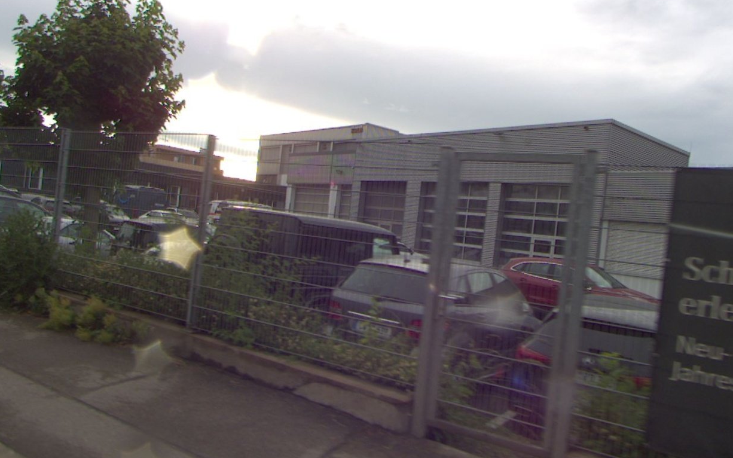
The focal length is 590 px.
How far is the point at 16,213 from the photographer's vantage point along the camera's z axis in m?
7.56

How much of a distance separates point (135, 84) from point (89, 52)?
0.84m

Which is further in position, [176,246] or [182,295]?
[176,246]

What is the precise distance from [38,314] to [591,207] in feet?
20.1

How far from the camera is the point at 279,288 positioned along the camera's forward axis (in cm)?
566

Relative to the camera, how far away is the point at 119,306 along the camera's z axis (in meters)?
6.32

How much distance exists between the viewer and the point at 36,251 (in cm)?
685

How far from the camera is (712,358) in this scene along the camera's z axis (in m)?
3.48

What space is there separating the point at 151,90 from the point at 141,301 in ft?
17.9

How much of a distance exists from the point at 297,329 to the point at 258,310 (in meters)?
0.43

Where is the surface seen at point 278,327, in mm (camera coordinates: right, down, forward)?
(-862, 931, 5770)

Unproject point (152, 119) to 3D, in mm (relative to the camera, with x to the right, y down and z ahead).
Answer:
(-3905, -1916, 10762)

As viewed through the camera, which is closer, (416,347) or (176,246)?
(416,347)

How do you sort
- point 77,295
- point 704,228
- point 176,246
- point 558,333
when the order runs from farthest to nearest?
point 77,295 > point 176,246 > point 558,333 > point 704,228

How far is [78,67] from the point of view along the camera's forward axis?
9.91 meters

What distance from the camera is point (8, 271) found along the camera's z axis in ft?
22.9

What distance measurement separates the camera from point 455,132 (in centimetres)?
2777

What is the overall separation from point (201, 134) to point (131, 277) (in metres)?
1.87

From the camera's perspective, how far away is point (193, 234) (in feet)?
19.4

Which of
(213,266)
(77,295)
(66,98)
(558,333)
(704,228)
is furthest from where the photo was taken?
(66,98)

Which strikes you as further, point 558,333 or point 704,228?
point 558,333

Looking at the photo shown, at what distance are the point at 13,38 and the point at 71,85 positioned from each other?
1.13m

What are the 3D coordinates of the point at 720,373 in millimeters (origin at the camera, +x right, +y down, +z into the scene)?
(2068, 816, 3439)
